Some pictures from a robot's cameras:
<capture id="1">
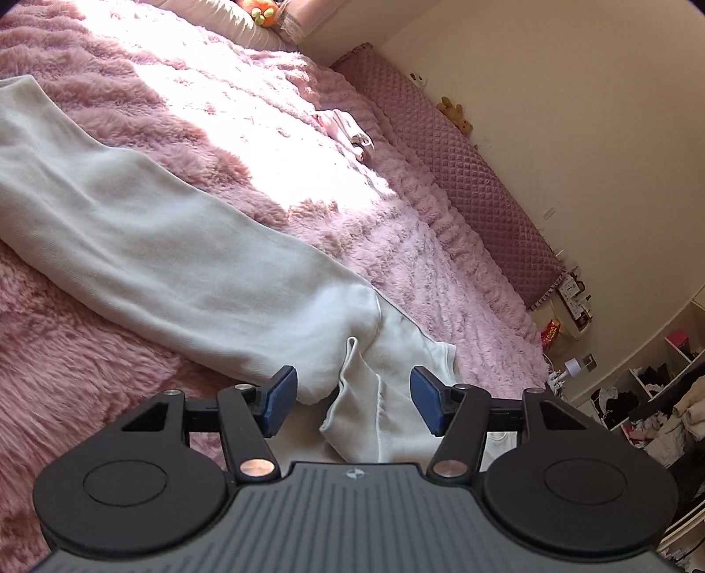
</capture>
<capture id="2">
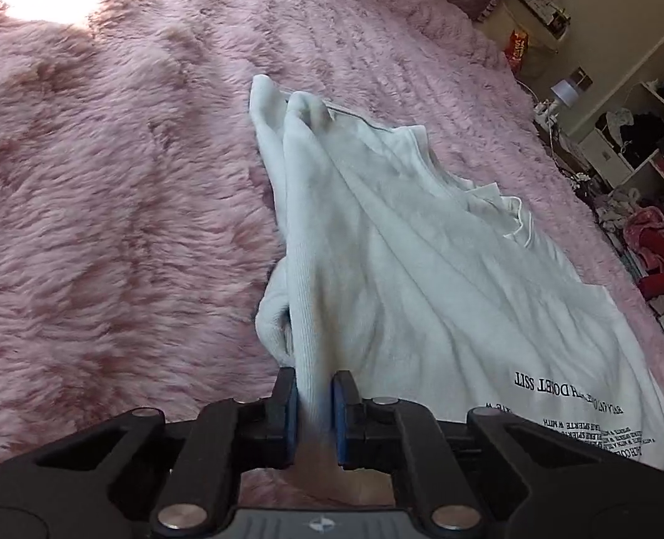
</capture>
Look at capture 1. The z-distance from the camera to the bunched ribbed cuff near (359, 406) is 9.7 inches.
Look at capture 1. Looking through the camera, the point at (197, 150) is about 12.6 inches away.
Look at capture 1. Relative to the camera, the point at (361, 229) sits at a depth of 24.3 inches.
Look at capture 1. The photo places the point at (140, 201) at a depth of 8.2 inches.
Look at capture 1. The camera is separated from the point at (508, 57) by 68.9 inches.
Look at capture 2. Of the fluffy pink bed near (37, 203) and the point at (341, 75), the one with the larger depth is the point at (341, 75).
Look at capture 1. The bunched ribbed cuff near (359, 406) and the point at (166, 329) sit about 6.0 inches from each other.
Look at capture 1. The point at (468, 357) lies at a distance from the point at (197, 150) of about 23.0 inches.
